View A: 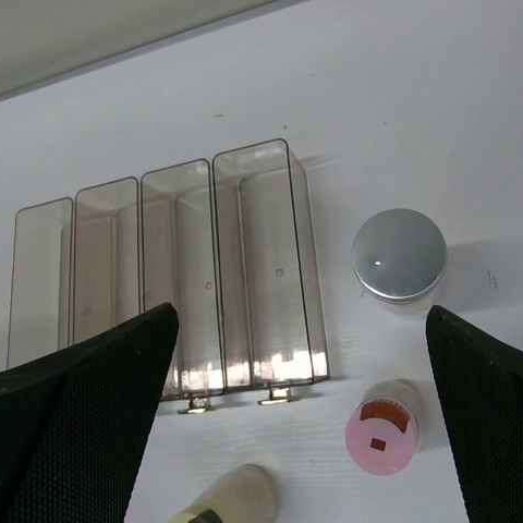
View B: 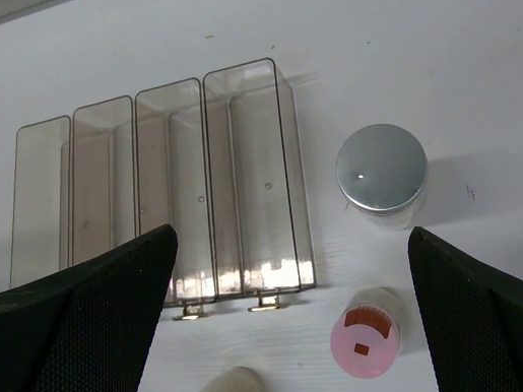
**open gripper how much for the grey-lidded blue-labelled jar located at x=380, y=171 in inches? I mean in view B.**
2.2

